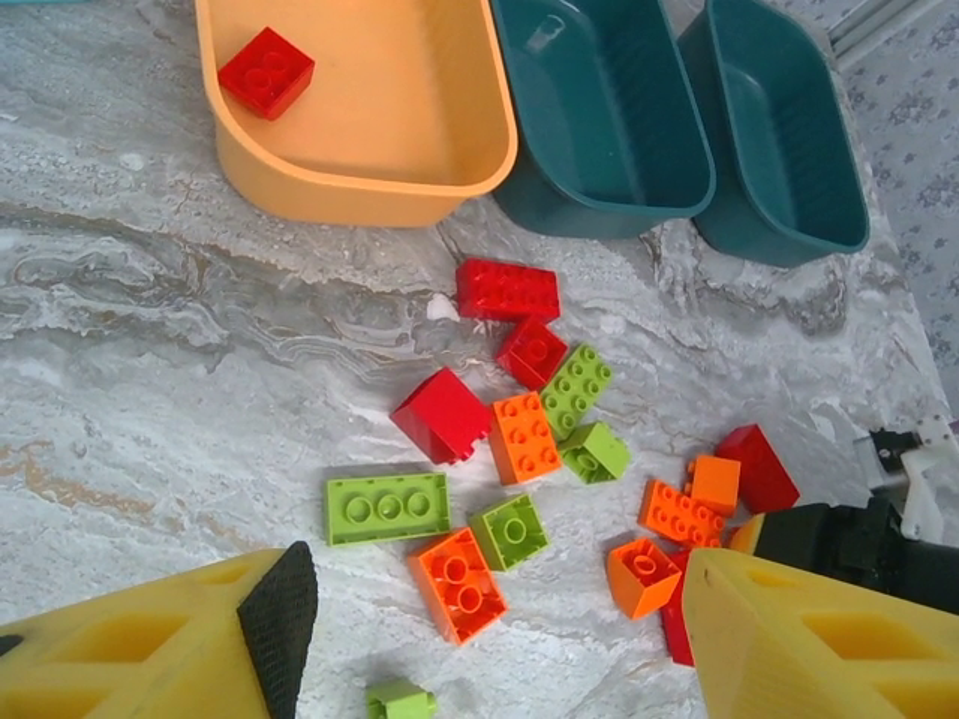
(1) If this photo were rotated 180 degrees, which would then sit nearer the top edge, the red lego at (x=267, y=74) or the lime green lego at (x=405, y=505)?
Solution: The lime green lego.
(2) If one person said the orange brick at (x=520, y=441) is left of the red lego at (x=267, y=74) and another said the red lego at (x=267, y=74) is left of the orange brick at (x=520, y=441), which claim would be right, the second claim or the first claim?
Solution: The second claim.
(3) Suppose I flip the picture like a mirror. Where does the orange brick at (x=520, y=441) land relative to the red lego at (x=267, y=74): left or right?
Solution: Left.
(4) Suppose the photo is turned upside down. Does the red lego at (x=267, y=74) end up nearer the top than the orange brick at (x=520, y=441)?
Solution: No.
